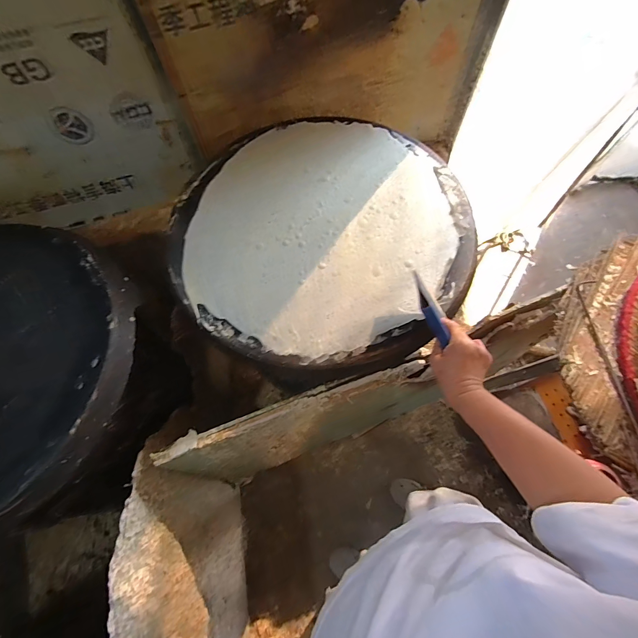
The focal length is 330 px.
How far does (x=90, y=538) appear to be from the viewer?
1.038 m

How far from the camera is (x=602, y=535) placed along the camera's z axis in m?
0.242

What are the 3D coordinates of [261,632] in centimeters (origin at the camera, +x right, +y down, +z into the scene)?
(-17.0, 92.4, 96.2)

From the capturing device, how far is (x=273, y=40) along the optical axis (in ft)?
2.363

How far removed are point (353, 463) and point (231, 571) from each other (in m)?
0.489

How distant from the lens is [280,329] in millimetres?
583

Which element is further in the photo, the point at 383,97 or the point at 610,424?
the point at 383,97

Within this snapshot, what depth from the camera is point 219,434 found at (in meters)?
0.606

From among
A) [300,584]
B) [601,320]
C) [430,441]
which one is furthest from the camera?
[430,441]

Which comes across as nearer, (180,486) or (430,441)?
(180,486)

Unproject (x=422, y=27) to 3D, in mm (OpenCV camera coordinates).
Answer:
(247, -696, 780)

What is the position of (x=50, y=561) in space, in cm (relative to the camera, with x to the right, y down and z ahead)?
(-87.8, 79.1, 106.7)

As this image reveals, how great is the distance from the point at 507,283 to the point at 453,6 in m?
0.996

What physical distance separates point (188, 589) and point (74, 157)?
3.367 ft

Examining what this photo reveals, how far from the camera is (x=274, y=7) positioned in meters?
0.672

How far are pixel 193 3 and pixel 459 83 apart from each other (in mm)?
702

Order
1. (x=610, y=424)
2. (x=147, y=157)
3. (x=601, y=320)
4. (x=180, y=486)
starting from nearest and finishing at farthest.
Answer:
1. (x=610, y=424)
2. (x=601, y=320)
3. (x=180, y=486)
4. (x=147, y=157)

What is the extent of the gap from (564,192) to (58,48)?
1649 mm

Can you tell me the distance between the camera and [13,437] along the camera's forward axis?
20.21 inches

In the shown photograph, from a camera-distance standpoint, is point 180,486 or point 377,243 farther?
point 180,486

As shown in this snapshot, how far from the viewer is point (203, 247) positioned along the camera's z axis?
66.0cm

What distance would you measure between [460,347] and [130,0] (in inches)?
32.79

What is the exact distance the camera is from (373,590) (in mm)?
366
